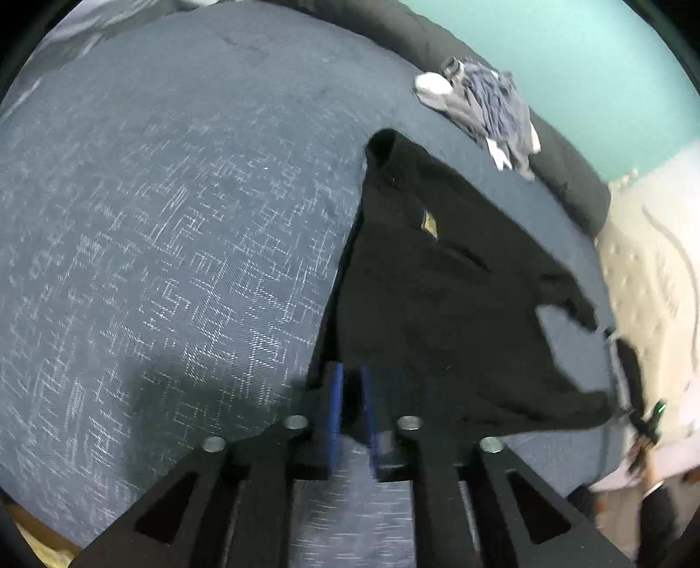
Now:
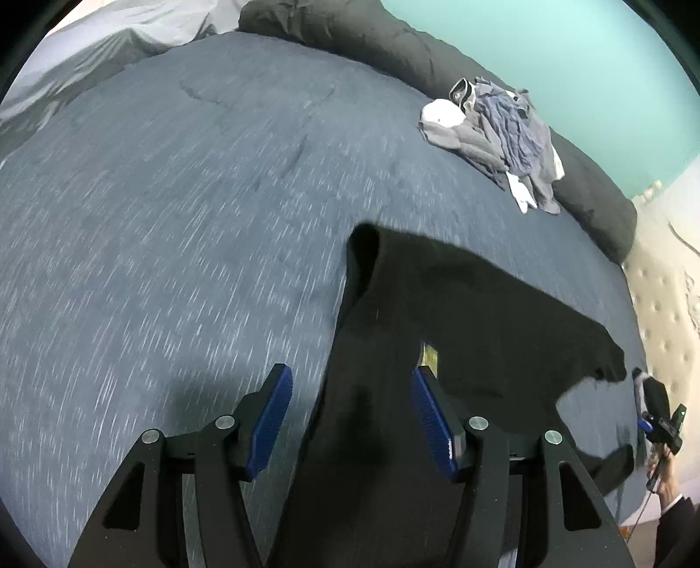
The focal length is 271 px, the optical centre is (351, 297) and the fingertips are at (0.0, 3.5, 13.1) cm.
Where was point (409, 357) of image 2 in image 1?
[416, 215]
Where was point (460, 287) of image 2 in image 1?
[451, 190]
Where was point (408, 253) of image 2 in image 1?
[412, 151]
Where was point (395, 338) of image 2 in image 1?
[405, 202]
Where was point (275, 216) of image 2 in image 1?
[314, 120]
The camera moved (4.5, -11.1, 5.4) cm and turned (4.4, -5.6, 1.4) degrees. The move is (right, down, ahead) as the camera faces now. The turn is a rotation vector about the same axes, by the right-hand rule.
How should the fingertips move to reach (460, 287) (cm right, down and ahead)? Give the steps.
Same point in image 1: (451, 190)
Lens distortion: too large to triangulate
Depth ≈ 25.7 cm
Right of the camera ≈ 11.1 cm
Down from the camera ≈ -1.1 cm
Offset = (right, down, depth) - fingertips = (11.1, -1.1, 25.7) - (0.0, 3.5, 13.1) = (11.1, -4.6, 12.6) cm
Would closing now pinch that exact spot? no
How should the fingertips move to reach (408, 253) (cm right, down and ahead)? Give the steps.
Same point in image 1: (412, 151)
Lens distortion: too large to triangulate
Depth ≈ 22.4 cm
Right of the camera ≈ 4.9 cm
Down from the camera ≈ -3.8 cm
Offset = (right, down, depth) - fingertips = (4.9, -3.8, 22.4) - (0.0, 3.5, 13.1) = (4.9, -7.3, 9.3) cm
Would closing now pinch that exact spot? no
